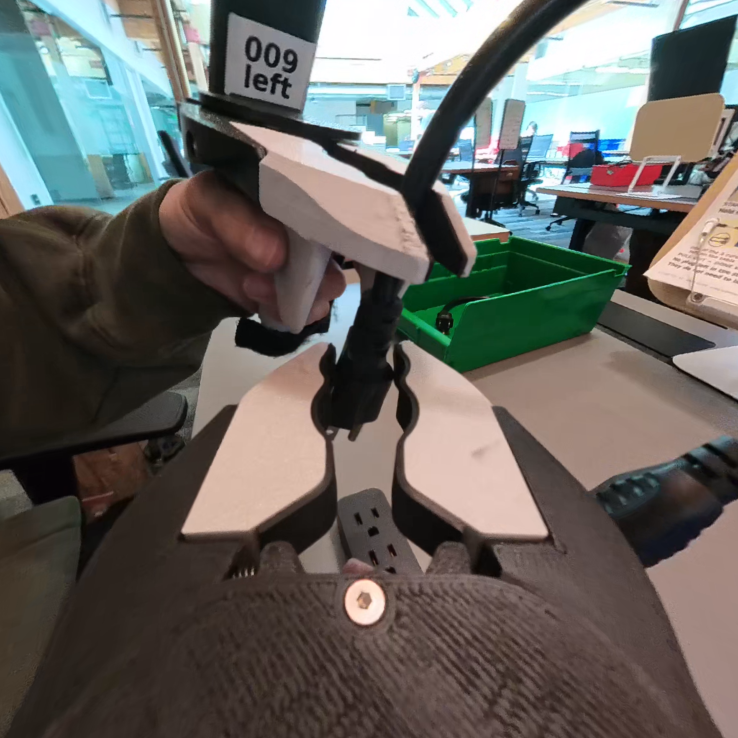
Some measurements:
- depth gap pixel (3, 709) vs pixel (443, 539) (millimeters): 107
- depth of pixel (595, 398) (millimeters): 387
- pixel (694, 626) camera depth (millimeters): 205
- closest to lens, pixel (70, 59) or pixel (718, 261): pixel (718, 261)
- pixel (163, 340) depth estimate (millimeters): 207
